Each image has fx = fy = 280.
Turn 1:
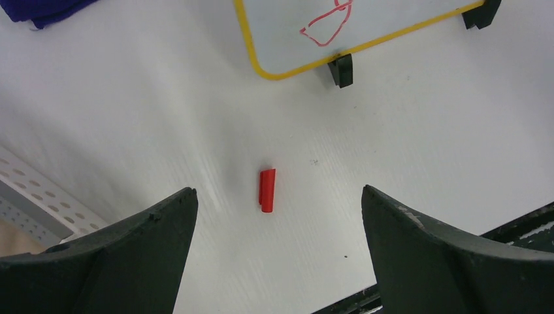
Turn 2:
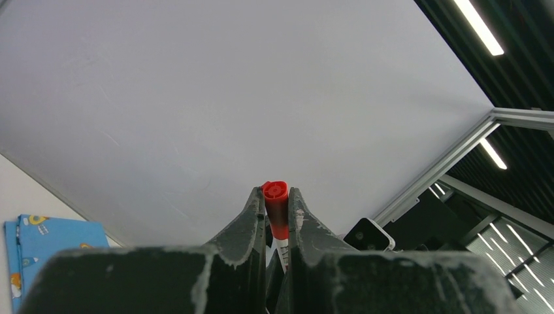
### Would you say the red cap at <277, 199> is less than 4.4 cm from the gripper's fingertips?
Yes.

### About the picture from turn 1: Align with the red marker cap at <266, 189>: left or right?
Left.

